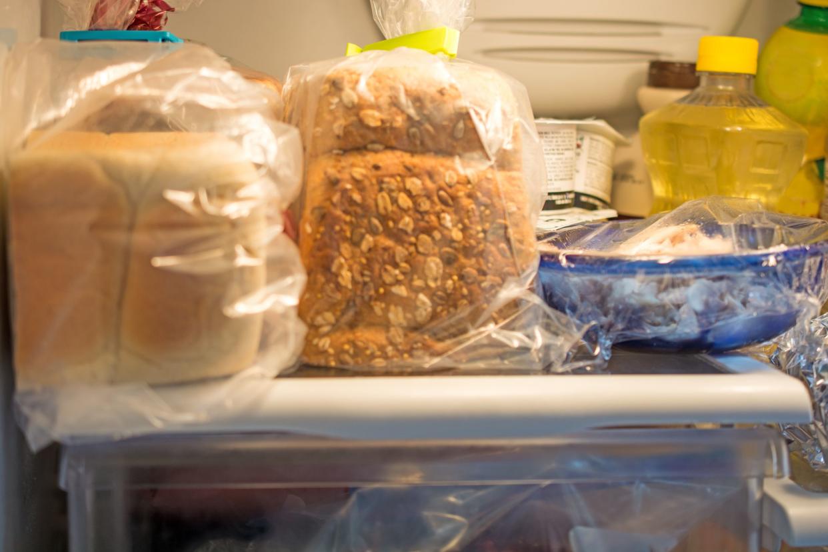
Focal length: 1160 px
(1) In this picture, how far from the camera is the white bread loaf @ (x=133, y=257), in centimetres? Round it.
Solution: 51 cm
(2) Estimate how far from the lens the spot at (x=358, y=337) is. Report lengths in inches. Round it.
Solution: 22 in
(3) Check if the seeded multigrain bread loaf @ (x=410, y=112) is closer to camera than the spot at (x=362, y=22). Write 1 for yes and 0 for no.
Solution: 1
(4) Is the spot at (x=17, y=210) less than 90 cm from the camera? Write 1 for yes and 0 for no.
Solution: 1
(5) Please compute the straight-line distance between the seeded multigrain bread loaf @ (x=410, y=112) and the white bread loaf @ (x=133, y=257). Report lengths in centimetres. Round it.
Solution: 15 cm
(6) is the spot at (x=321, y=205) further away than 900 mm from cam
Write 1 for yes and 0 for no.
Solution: 0
